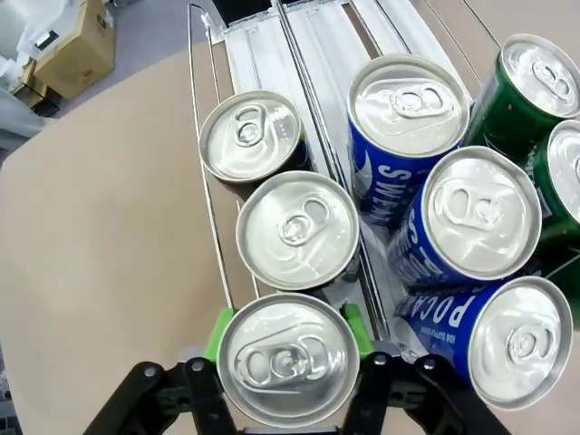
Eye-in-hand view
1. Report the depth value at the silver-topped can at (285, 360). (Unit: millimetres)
roughly 101 mm
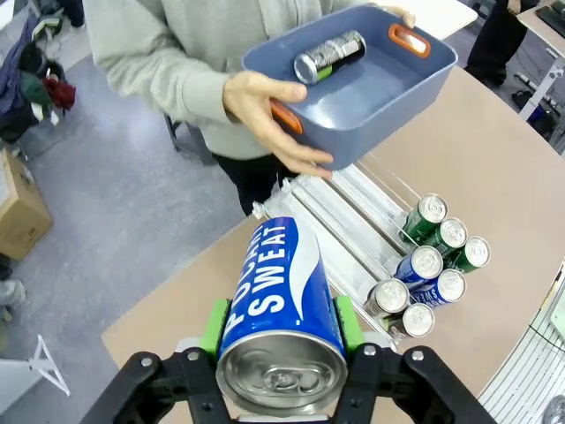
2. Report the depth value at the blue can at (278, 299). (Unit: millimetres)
roughly 114 mm
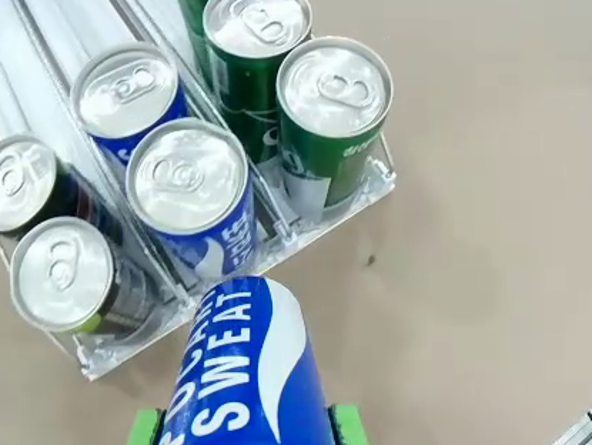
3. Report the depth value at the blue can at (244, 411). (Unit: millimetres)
roughly 110 mm
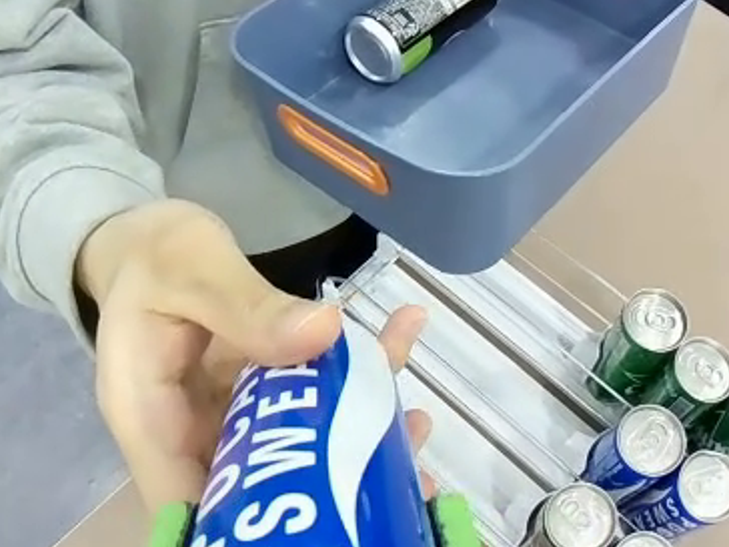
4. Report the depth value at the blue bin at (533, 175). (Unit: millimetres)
roughly 371 mm
